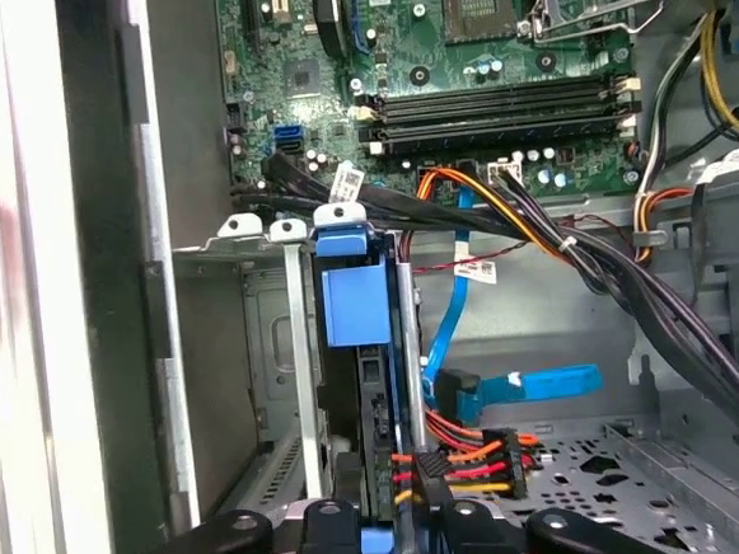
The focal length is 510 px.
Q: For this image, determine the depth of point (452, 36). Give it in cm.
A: 30.4 centimeters
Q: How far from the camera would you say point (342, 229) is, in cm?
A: 17.2 centimeters
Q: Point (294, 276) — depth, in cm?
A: 17.3 centimeters
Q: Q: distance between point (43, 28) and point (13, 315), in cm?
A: 19.8 centimeters
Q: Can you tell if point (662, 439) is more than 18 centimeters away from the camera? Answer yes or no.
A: Yes
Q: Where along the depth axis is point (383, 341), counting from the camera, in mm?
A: 170 millimeters
